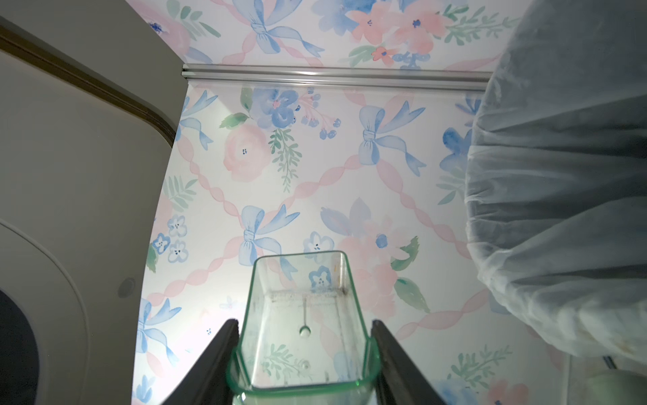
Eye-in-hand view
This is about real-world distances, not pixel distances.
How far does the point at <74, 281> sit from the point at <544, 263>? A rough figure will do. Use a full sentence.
In the real scene, the point at <544, 263> and the point at <74, 281> are separated by 193 centimeters, point to point.

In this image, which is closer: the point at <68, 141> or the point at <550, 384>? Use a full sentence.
Weighing the point at <68, 141> against the point at <550, 384> for camera distance, the nearer is the point at <550, 384>.

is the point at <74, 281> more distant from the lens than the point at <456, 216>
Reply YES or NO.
YES.

